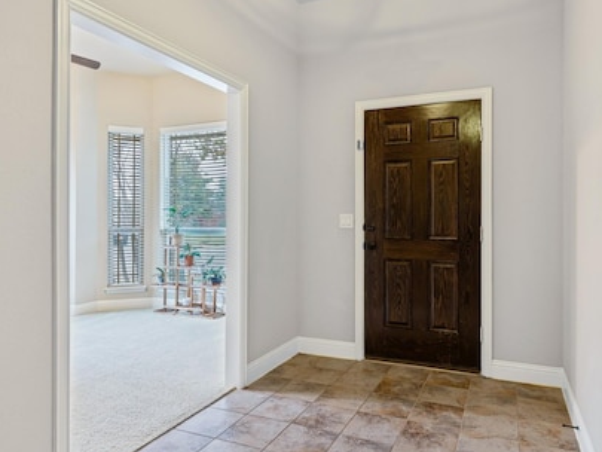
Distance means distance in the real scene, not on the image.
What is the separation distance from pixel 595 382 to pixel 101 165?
5.69m

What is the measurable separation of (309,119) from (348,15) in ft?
3.14

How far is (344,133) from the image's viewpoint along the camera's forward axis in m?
3.71

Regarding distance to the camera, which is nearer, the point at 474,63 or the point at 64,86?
the point at 64,86

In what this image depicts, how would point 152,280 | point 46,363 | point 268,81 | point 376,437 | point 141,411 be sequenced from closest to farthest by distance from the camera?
point 46,363 → point 376,437 → point 141,411 → point 268,81 → point 152,280

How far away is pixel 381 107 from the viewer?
355 cm

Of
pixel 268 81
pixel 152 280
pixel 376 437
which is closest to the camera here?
pixel 376 437

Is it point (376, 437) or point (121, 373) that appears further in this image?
point (121, 373)

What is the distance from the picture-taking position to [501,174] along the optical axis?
3155 millimetres

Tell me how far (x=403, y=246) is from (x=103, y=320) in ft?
12.3

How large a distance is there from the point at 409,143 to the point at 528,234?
1154mm

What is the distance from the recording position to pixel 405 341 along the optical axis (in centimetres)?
355

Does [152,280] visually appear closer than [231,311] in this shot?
No

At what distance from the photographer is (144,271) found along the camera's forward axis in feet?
19.6

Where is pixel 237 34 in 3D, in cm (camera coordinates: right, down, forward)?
(-45, -138, 307)

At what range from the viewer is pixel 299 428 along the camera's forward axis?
2.56m

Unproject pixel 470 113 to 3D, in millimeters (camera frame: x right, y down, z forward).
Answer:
(1335, -882, 3224)

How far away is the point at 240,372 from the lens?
3.17m

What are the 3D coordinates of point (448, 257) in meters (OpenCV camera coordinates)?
(1.19, 0.25, 3.35)

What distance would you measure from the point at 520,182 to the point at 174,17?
8.62ft

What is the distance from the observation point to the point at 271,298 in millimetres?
3540

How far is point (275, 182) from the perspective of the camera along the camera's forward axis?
3.57 meters

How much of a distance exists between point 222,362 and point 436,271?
1962 millimetres
